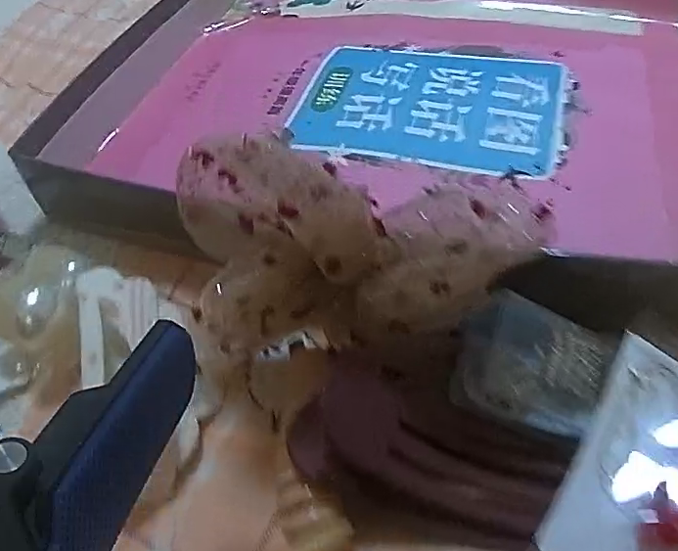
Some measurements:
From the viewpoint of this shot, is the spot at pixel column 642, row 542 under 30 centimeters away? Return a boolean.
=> True
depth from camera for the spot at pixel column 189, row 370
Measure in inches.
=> 4.4 inches.
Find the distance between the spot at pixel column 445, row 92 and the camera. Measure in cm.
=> 26.8 centimeters.
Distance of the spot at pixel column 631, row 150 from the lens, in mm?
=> 230 millimeters.
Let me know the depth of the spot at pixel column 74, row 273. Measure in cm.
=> 20.1 centimeters.
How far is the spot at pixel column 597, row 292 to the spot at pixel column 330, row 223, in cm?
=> 8.6 centimeters.
